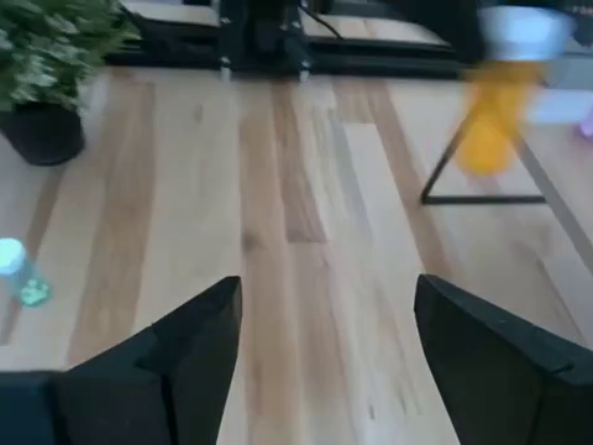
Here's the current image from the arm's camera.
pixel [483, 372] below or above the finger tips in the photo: Below
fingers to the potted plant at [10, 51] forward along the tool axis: 21.2 cm
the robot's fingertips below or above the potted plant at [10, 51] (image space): Below
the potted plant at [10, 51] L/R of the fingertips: Left
